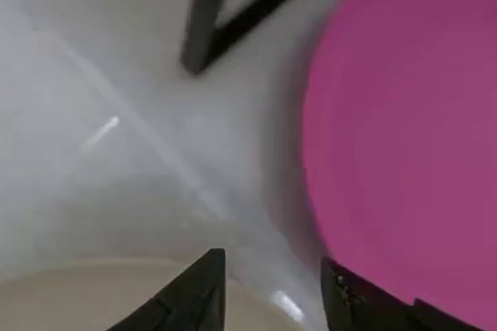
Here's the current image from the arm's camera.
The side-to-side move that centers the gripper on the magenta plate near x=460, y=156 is 109 mm to the right.
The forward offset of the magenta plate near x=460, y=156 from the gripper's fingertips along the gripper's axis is 103 mm.
